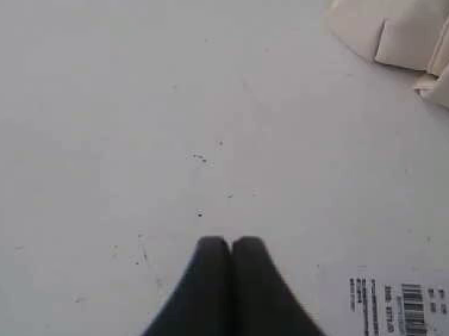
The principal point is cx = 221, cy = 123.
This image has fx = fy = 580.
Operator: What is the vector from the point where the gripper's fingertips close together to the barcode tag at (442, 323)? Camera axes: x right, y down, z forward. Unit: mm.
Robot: (89, 50, 124)
